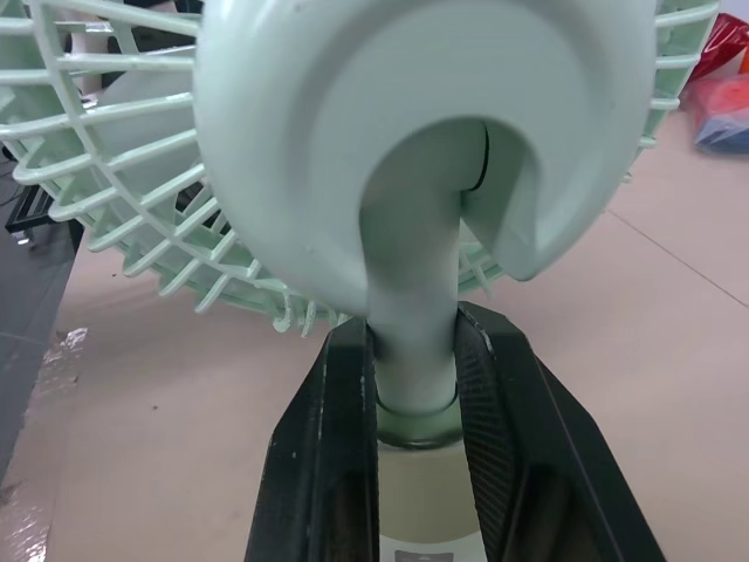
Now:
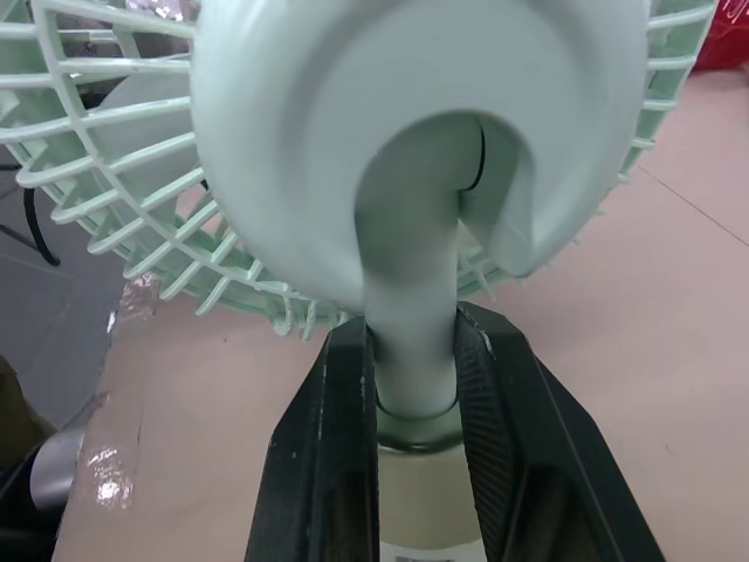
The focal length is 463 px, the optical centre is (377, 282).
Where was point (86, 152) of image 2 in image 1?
moved
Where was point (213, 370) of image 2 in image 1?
[140, 447]
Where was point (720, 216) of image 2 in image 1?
[667, 241]
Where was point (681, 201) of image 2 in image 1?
[629, 228]
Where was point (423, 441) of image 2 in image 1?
moved
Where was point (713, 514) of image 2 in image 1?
out of view
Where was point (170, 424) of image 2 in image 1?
[86, 519]
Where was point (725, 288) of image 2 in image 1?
[679, 318]
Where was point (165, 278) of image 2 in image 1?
on the gripper
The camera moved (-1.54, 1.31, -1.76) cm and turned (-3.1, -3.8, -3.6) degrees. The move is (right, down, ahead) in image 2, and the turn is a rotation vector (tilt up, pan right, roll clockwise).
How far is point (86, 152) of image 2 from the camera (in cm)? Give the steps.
In image 1: it moved, so can't triangulate
Depth ≈ 7.8 cm
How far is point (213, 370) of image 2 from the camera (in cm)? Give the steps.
In image 1: (140, 447)
Lens distortion: small
With the camera's turn undone = (140, 447) rotated by (3.1, 3.8, 3.6) degrees = (172, 401)
Disparity in x = 172 - 213 = -41 px
Pixels from centre = 172 - 377 = -205 px
Depth = (focal length * move right - pixels from centre * move ahead) / disparity = (463 * (-1.54) - (-205) * (-1.76)) / (-41) = (-713.02 - 360.8) / (-41) = -1073.82 / (-41) = 26.2 cm
